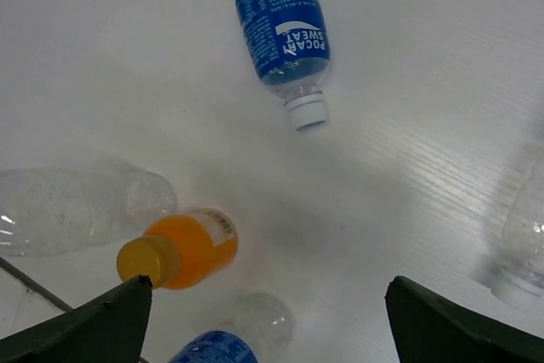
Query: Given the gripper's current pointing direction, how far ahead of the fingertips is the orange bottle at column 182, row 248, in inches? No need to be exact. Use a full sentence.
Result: The axial distance from the jaws to the orange bottle at column 182, row 248 is 4 inches.
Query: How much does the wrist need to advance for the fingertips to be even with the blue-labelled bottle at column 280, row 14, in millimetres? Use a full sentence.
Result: Moving straight along its axis, the tool tip reaches the level of the blue-labelled bottle at column 280, row 14 after 221 millimetres.
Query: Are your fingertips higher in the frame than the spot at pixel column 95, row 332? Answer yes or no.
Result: Yes.
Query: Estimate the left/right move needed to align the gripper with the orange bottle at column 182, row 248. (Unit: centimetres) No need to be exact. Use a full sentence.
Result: In the left-right direction, the orange bottle at column 182, row 248 is displaced from the claw by 7 centimetres left.
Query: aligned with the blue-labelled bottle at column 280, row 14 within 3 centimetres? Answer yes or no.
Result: yes
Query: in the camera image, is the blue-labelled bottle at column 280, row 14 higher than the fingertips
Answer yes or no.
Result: Yes.
